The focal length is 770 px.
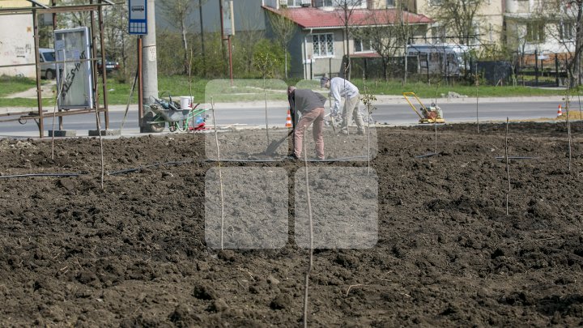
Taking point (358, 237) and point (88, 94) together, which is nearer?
point (358, 237)

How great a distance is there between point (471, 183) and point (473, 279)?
4205mm

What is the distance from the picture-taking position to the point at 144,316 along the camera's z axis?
17.7ft

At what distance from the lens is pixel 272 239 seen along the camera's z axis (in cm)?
785

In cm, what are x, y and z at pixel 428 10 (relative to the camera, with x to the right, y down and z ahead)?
(937, -1051, 5266)

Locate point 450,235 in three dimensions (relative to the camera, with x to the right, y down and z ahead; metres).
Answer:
(1.67, 0.75, 8.07)

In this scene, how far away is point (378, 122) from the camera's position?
20.0m

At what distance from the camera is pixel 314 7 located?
52406 millimetres

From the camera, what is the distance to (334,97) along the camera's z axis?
1411cm

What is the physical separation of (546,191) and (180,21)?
124 feet

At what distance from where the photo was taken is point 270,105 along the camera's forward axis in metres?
25.6

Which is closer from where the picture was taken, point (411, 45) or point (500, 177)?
point (500, 177)

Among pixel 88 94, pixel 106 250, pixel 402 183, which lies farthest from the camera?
pixel 88 94

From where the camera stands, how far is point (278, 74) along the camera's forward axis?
4088cm

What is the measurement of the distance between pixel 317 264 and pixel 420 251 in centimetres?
111

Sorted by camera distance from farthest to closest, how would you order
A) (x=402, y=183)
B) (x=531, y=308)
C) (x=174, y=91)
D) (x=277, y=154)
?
(x=174, y=91), (x=277, y=154), (x=402, y=183), (x=531, y=308)

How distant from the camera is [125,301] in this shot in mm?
5820

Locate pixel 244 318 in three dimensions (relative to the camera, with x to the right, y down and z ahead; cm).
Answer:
(-33, 109, 542)

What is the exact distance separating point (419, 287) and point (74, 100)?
12.8 meters

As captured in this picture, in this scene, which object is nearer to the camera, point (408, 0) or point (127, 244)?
point (127, 244)

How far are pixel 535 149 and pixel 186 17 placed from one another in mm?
36374

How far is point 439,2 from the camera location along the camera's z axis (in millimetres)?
51906

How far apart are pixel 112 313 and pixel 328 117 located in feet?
34.7
